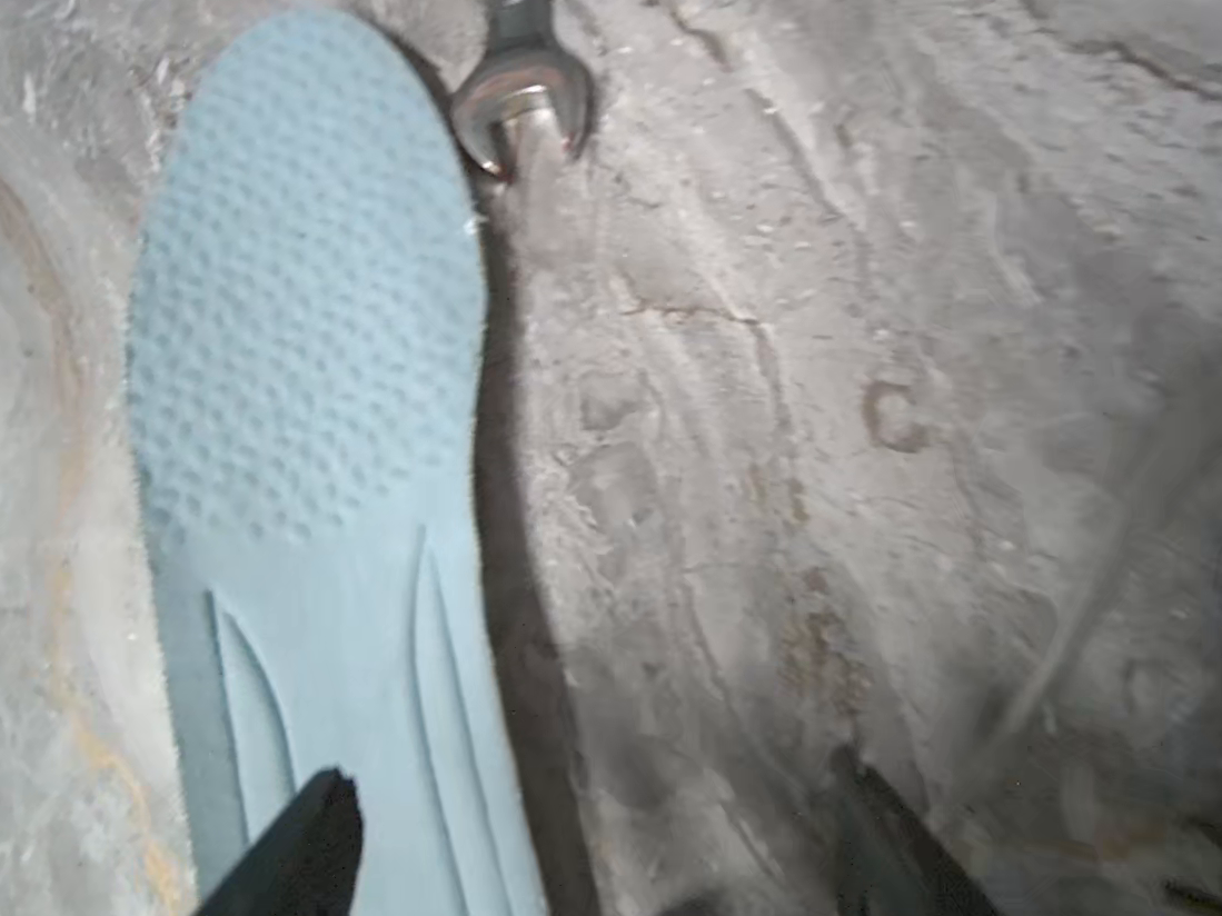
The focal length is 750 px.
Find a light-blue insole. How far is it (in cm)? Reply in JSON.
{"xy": [309, 271], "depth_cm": 16.6}
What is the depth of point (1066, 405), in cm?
14.2
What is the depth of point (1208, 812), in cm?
12.6
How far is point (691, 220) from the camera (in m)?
0.160
